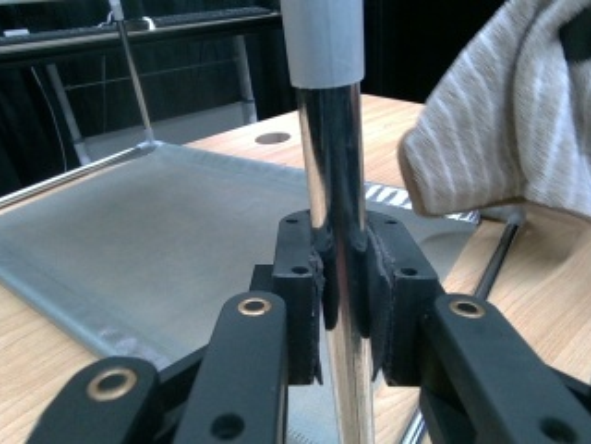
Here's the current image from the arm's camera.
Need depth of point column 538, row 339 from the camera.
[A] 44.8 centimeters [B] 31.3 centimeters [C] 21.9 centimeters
[C]
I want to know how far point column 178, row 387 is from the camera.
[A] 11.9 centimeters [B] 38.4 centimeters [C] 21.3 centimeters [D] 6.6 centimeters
[D]
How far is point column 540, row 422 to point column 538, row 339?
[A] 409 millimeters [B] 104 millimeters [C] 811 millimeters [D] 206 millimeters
[D]
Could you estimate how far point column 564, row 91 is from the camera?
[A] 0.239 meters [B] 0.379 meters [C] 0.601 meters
[A]
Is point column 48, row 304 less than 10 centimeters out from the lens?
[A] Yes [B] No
[B]
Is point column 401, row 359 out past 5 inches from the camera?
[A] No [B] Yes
[A]
